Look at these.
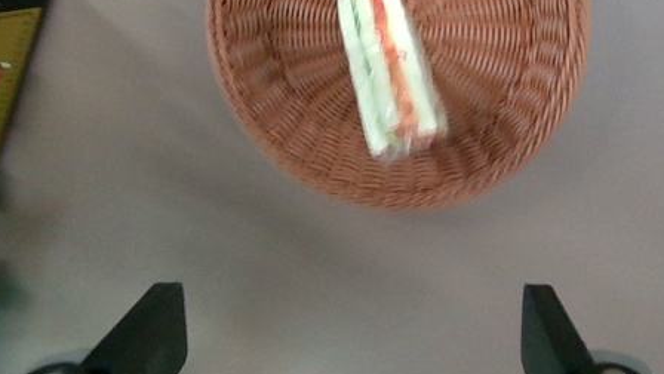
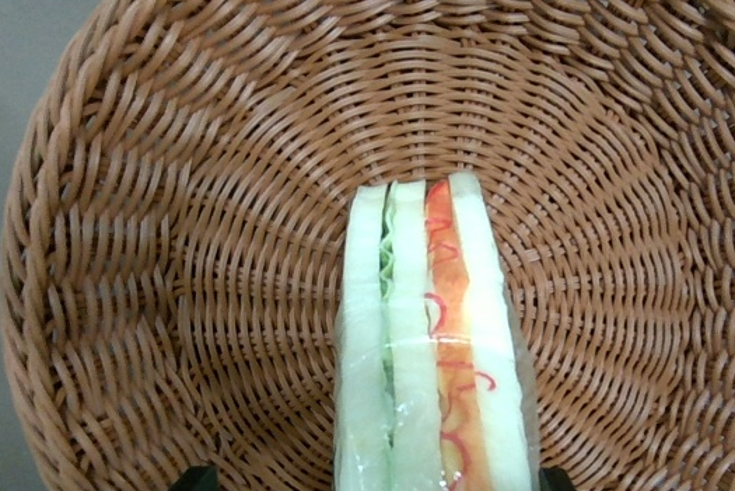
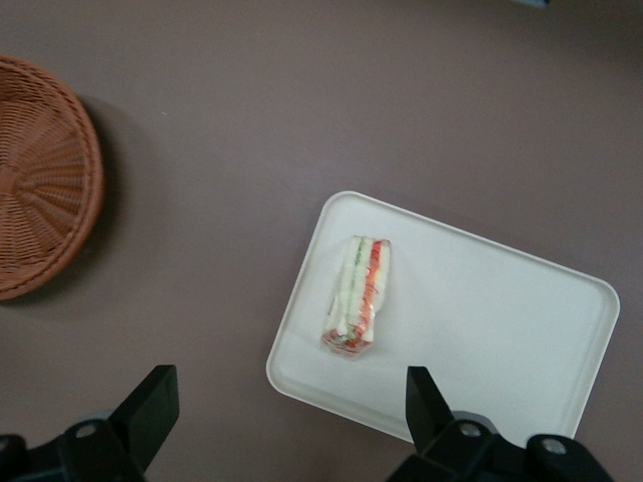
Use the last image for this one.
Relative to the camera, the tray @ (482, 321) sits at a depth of 47.7 cm.
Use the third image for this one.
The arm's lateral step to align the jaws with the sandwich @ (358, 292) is 5.0 cm right.
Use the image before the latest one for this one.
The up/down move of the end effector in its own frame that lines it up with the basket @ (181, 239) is 6.8 cm up.
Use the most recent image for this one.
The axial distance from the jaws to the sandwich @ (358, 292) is 25.6 cm.
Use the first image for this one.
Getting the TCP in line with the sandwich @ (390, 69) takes 0.6 cm right and 3.8 cm up.
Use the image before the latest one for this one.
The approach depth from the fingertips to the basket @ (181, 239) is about 6.5 cm.
